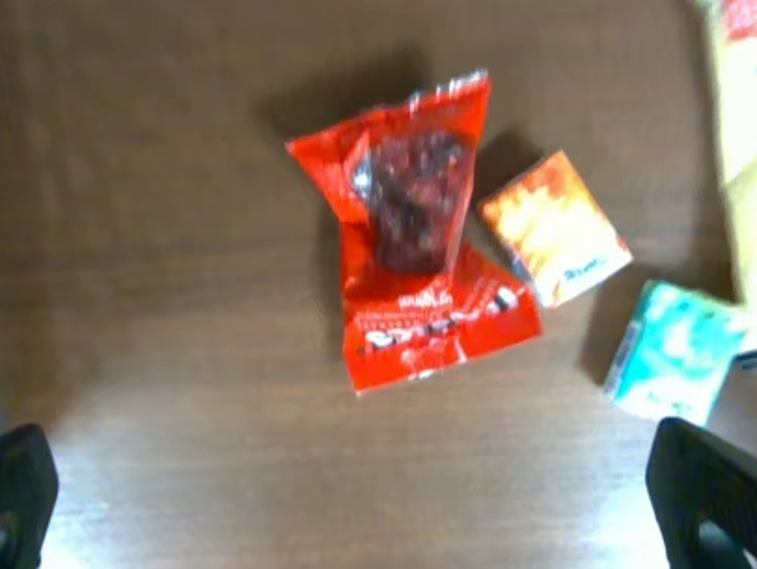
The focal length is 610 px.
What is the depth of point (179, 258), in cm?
37.2
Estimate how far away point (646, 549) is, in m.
0.381
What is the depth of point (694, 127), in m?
0.357
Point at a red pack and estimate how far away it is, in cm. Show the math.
Pixel: (439, 306)
Edge pixels: (386, 108), (456, 362)
Size in pixels = sqrt((456 - 386)^2 + (362 - 108)^2) = 263 px
Physical size ≈ 14.4 cm
Distance from the camera = focal length * physical size / size in pixels = 610 * 14.4 / 263 = 33.4 cm
